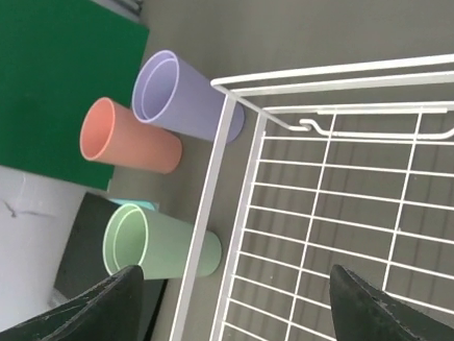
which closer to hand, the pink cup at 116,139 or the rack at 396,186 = the rack
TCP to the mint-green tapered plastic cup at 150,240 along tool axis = 18.0 cm
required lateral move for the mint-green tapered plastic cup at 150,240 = left
